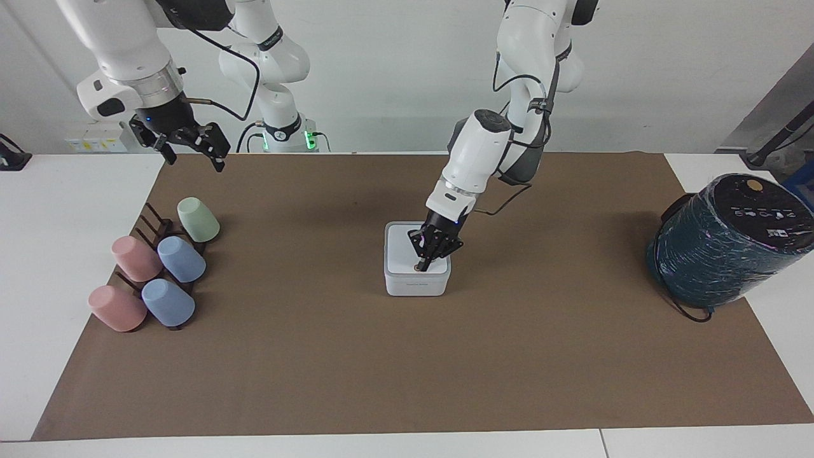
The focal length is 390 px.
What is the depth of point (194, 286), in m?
0.949
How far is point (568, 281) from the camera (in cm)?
98.6
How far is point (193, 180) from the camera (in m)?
1.162
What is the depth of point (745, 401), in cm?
83.6
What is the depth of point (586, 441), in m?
0.777
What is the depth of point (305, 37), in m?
1.564
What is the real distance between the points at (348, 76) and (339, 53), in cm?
11.5
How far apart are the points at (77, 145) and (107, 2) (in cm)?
188.1
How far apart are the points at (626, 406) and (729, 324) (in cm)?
36.4
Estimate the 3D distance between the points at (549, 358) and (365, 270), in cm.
47.8
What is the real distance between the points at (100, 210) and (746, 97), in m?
2.702
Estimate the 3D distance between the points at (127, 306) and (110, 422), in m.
0.227
